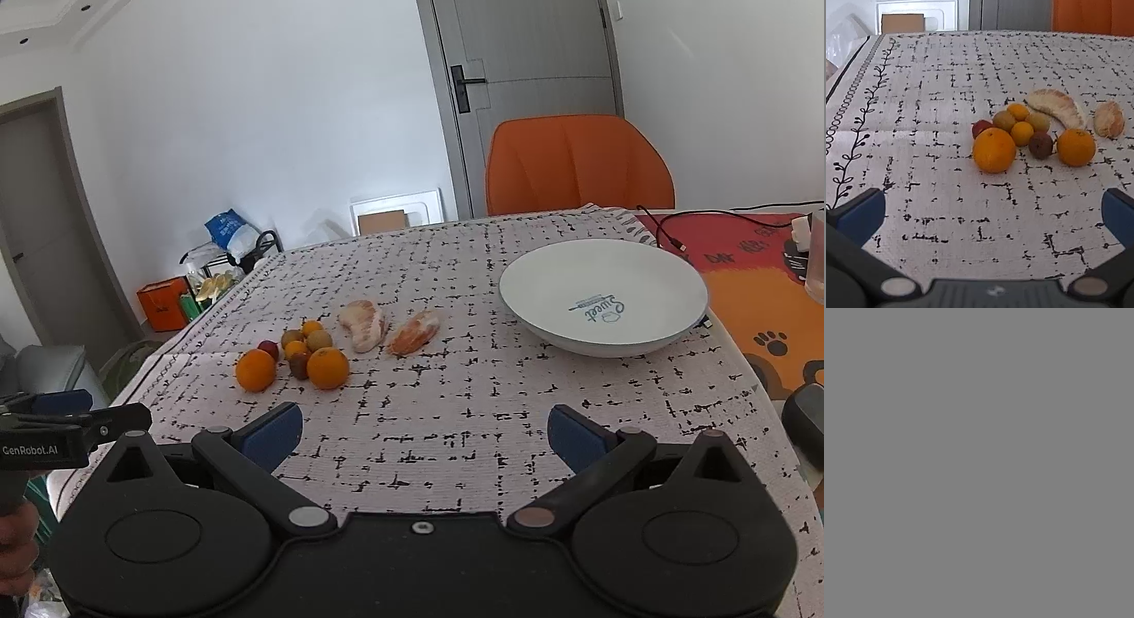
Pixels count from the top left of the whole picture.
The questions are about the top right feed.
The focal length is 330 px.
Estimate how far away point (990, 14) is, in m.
1.861
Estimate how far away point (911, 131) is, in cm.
35.6
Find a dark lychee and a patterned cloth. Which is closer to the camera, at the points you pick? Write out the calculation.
Dark lychee: pixel (1039, 146), depth: about 32.5 cm
Patterned cloth: pixel (955, 215), depth: about 25.9 cm
Depths: 25.9 < 32.5
Answer: patterned cloth
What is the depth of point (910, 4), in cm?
174.9
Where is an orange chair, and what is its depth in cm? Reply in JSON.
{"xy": [1113, 1], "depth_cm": 96.7}
